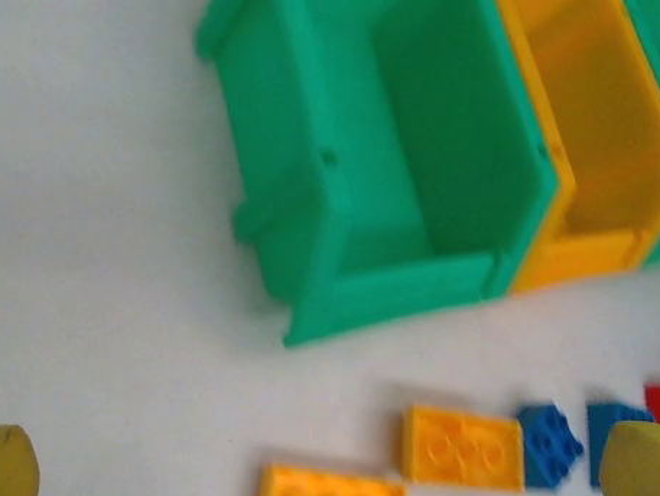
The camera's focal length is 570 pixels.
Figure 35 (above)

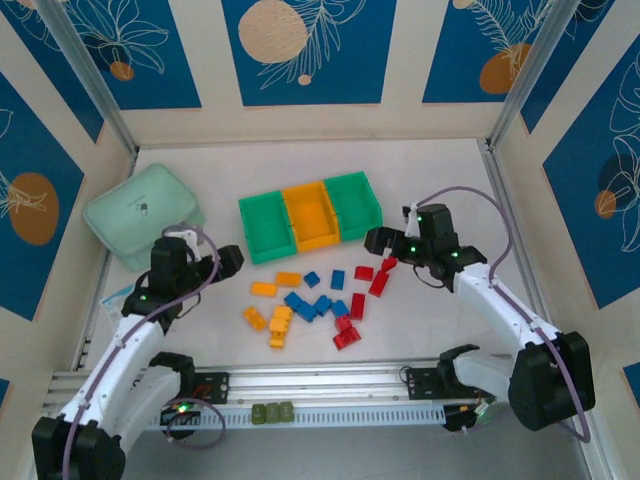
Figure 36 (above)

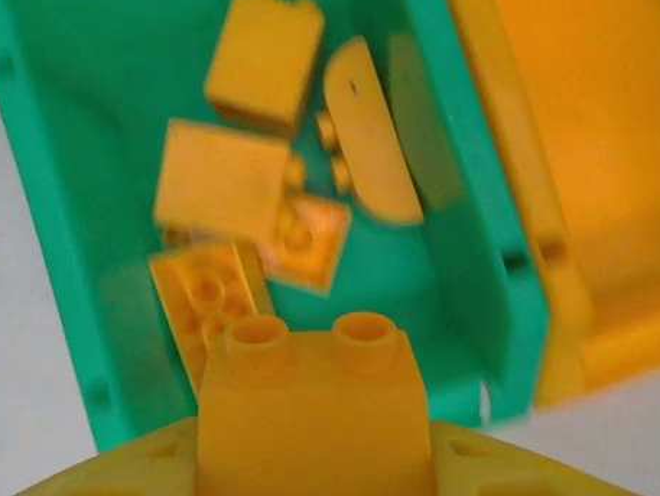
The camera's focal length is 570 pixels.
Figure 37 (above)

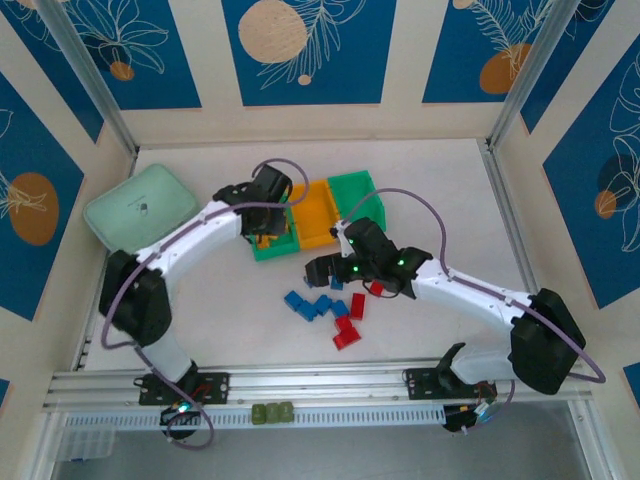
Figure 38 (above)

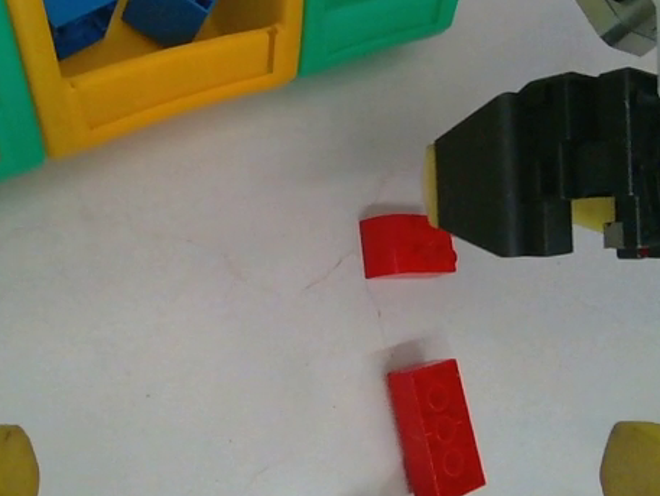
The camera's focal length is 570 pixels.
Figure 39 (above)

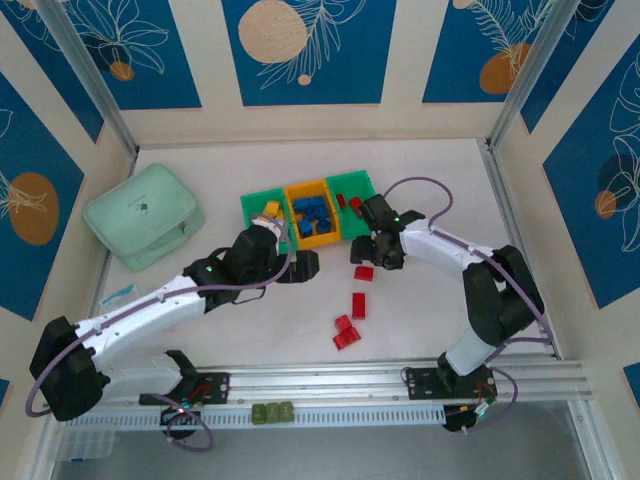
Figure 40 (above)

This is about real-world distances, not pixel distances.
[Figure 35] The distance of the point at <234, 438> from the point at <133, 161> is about twelve centimetres.
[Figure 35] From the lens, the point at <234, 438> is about twenty-two centimetres away.
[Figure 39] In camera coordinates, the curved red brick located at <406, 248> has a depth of twenty-nine centimetres.
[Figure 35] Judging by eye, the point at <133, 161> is twenty-three centimetres from the camera.
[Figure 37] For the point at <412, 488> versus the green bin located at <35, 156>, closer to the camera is the point at <412, 488>.
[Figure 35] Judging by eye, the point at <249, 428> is twenty-three centimetres from the camera.
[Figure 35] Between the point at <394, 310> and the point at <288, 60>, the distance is eleven centimetres.
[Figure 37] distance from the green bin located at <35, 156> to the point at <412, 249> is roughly thirteen centimetres
